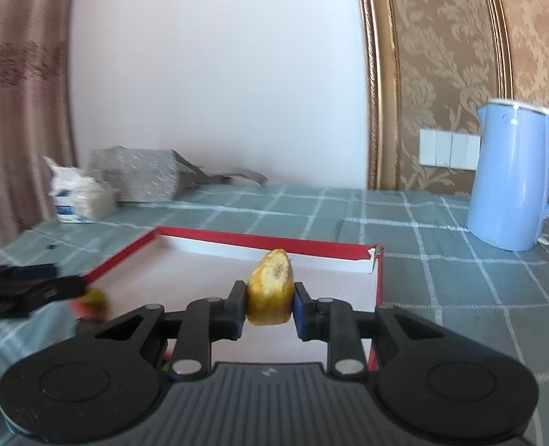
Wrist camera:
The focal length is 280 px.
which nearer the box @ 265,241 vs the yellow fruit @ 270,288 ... the yellow fruit
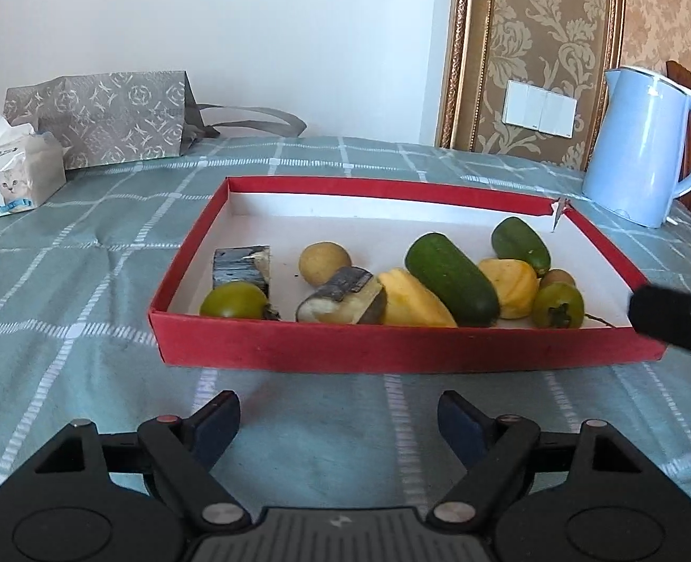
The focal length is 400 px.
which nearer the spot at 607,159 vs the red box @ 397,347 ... the red box @ 397,347
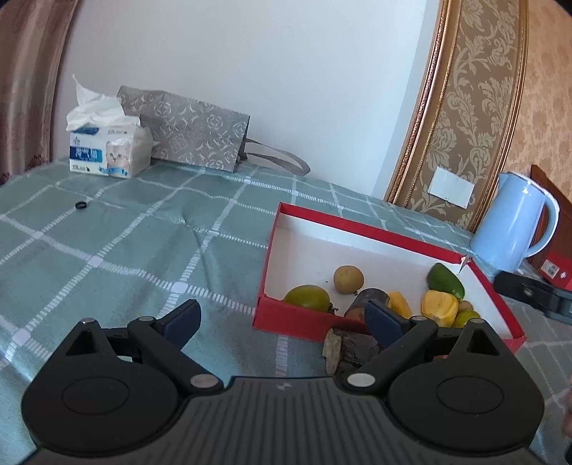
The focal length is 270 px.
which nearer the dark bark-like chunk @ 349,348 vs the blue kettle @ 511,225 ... the dark bark-like chunk
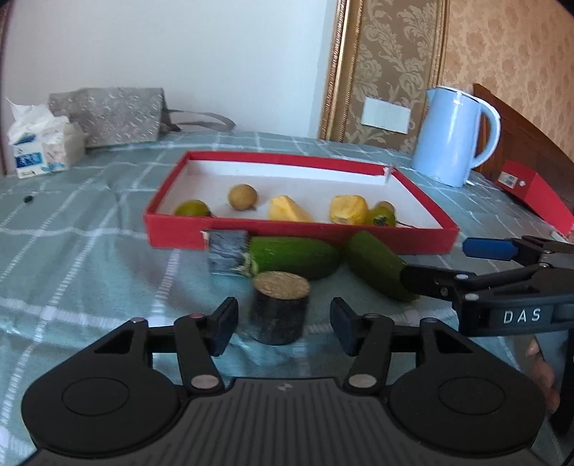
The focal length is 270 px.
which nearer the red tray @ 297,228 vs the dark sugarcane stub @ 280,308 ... the dark sugarcane stub
